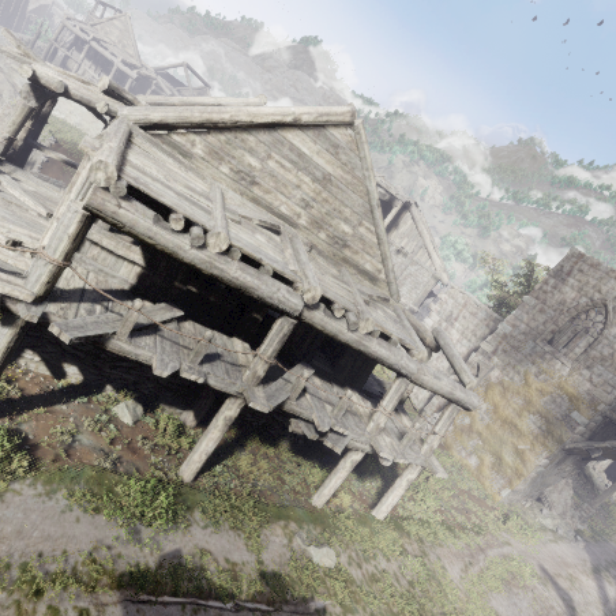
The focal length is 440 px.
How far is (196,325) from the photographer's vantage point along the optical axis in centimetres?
1073

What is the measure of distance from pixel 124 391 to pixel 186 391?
1612mm

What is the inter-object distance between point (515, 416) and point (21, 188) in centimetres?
2145

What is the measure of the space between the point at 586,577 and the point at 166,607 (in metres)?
19.6

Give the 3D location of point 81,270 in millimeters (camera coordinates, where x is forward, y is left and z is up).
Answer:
(9431, 4961, 792)

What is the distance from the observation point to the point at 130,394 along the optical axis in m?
11.1

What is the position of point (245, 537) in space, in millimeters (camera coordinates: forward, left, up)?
(9358, 1406, -5187)

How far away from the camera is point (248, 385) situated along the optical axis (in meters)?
9.61

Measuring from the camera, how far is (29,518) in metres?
6.76

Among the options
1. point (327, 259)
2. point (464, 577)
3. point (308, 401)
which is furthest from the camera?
point (464, 577)

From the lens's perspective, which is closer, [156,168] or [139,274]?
[156,168]

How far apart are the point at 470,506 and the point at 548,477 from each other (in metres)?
5.92

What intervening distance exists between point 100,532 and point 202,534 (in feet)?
7.06

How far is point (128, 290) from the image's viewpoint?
32.9ft

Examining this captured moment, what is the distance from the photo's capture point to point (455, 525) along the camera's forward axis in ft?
53.9

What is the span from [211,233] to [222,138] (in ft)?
9.62

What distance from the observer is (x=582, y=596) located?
55.1 ft

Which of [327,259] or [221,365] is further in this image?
[327,259]

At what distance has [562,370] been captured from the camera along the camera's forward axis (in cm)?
2029

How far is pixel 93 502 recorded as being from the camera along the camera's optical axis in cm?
773

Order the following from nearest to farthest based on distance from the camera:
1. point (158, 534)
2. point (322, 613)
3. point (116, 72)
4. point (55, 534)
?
point (55, 534), point (158, 534), point (322, 613), point (116, 72)

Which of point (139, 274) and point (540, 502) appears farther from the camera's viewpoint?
point (540, 502)

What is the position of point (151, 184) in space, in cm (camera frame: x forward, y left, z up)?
(805, 285, 221)
